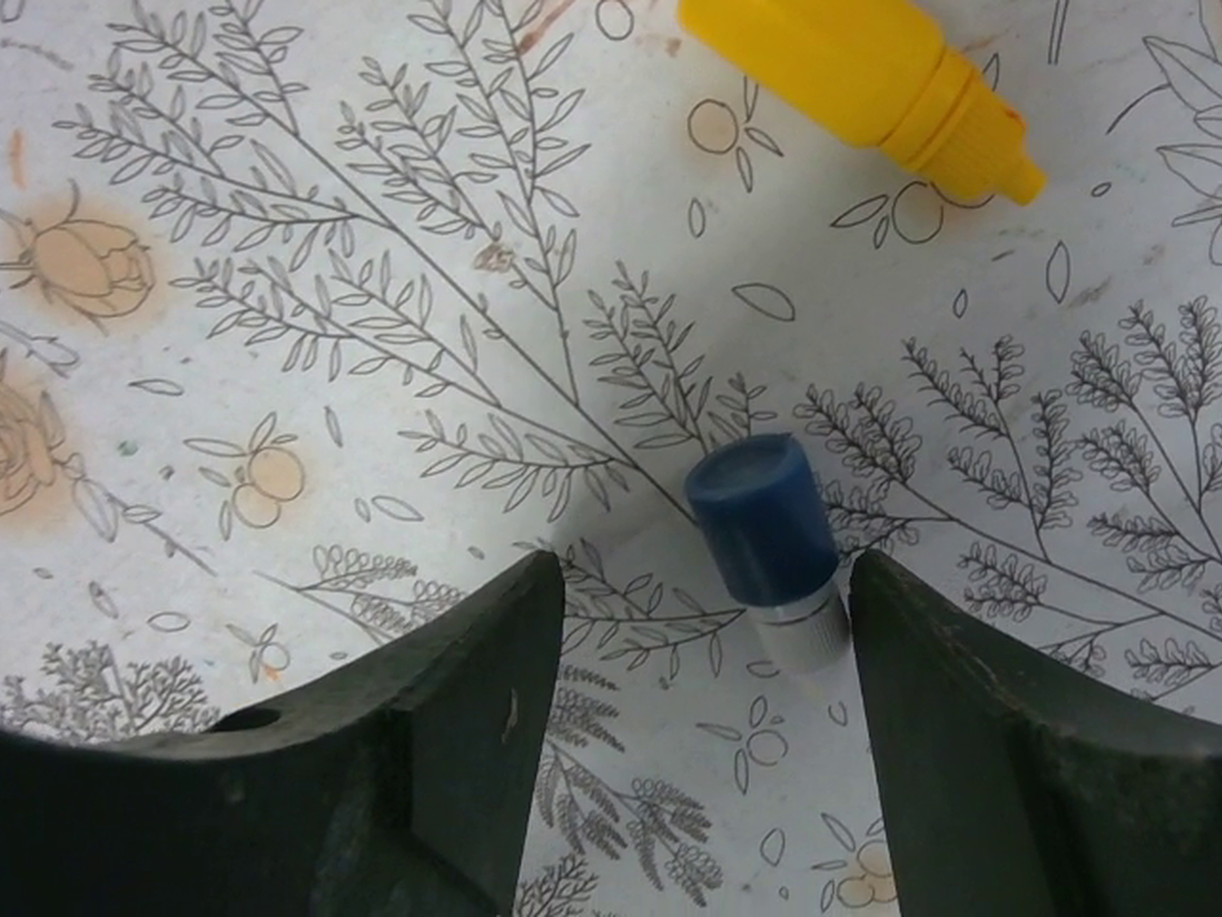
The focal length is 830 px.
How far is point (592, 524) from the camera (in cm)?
15.2
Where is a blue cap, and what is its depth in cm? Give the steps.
Position in the image: (749, 486)
Edges: (732, 444), (799, 599)
Size in pixels = √((799 - 732)² + (599 - 444)²) = 169 px
Actual size ≈ 2.9 cm
Distance from the camera = focal length × actual size / size in pixels = 830 × 2.9 / 169 = 14.2 cm
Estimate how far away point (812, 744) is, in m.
0.166
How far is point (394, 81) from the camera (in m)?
0.131
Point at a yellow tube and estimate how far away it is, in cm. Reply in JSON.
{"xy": [854, 58], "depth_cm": 11.5}
